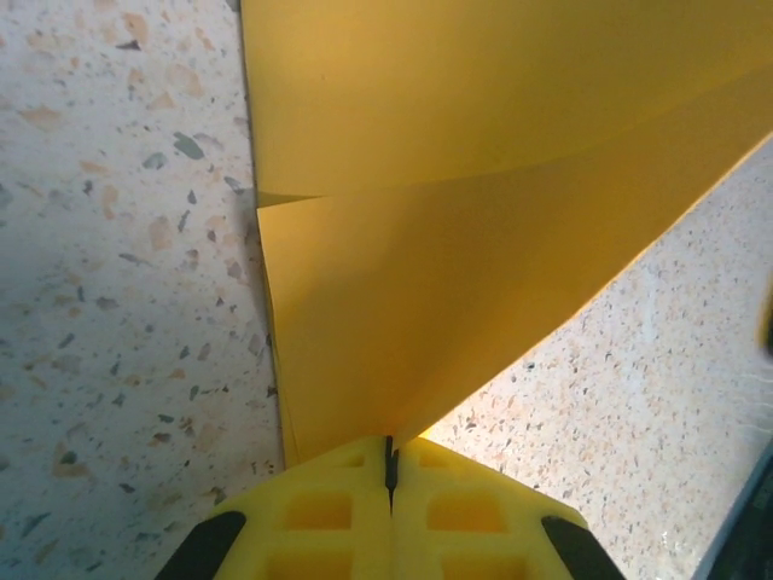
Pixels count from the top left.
the paper @ (468, 160) side relative to gripper (left/right): right
the paper @ (468, 160) vertical displacement from TCP boresight, wrist camera: up 50 mm
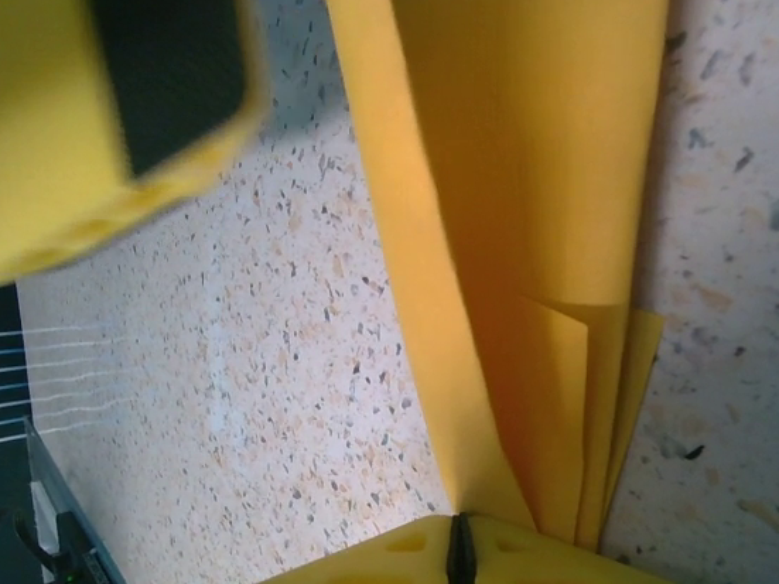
the paper @ (502, 106) vertical displacement from TCP boresight, wrist camera: up 67 mm
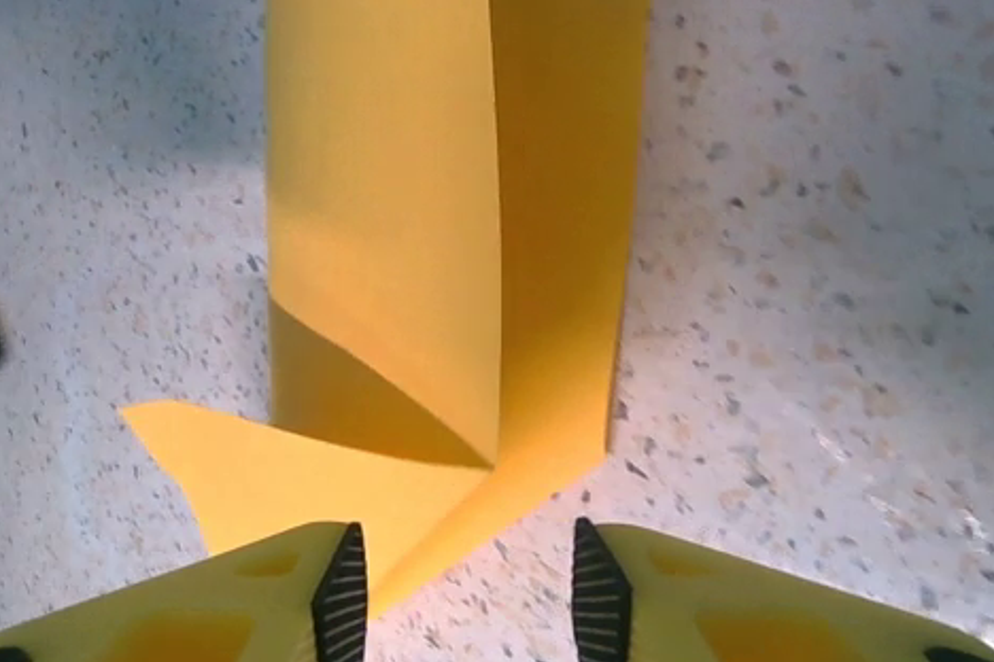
the paper @ (457, 18) vertical displacement from TCP boresight, wrist camera: up 50 mm
